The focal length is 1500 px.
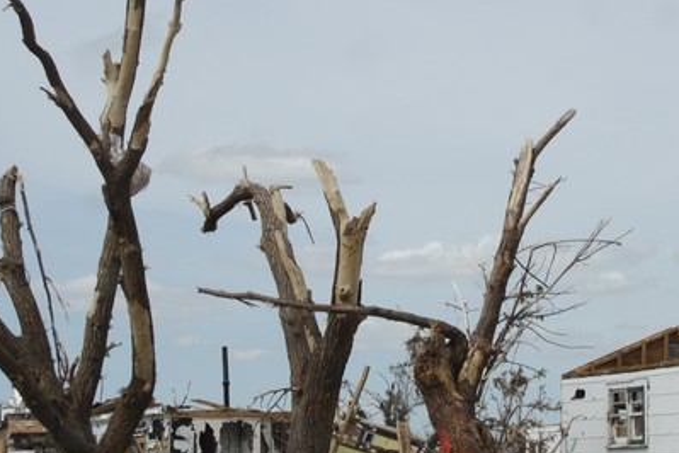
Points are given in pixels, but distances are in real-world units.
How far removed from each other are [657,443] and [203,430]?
346 inches

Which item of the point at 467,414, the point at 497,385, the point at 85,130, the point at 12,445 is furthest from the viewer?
the point at 12,445

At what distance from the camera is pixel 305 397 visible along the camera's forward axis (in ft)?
63.8

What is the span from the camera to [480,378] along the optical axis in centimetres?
1306

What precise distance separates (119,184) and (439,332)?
764cm

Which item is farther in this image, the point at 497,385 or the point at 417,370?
the point at 497,385

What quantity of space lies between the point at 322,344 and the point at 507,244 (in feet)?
19.6

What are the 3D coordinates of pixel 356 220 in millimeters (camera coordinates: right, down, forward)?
(205, -71, 17777)

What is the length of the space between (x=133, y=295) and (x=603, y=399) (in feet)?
44.1

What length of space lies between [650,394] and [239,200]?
11.5m

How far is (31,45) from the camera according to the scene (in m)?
18.6

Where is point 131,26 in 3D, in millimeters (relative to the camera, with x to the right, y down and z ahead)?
(-2697, -2609, 19697)

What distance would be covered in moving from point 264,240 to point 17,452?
855 inches

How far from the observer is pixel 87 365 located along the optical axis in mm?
20253

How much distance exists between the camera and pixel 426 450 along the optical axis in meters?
30.1

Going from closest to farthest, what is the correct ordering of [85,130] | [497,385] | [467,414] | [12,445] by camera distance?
[467,414], [85,130], [497,385], [12,445]

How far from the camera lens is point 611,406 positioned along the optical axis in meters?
30.1

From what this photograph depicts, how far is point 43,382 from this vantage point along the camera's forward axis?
19.7 metres

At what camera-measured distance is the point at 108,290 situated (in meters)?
20.5

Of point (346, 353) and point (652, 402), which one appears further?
point (652, 402)

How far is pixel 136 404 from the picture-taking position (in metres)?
20.1

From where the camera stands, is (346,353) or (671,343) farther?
(671,343)

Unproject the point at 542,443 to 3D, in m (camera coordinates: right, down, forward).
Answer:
(3.76, 4.04, 27.74)
